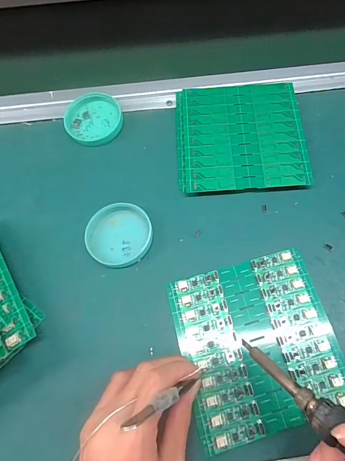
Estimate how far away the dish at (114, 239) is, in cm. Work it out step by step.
Opposite edges: (84, 235), (152, 235)
Physical size ≈ 6.9 cm
Size in pixels = 152 - 84 = 68 px
Focal length ≈ 320 px
Depth = focal length · physical size / size in pixels = 320 · 6.9 / 68 = 32.5 cm
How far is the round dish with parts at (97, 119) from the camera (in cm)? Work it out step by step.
Opposite edges: (63, 119), (123, 119)
Physical size ≈ 7.1 cm
Size in pixels = 123 - 63 = 60 px
Depth = focal length · physical size / size in pixels = 320 · 7.1 / 60 = 37.9 cm
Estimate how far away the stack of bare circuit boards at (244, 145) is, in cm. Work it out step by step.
Opposite edges: (176, 139), (305, 139)
Physical size ≈ 14.9 cm
Size in pixels = 305 - 176 = 129 px
Depth = focal length · physical size / size in pixels = 320 · 14.9 / 129 = 37.0 cm
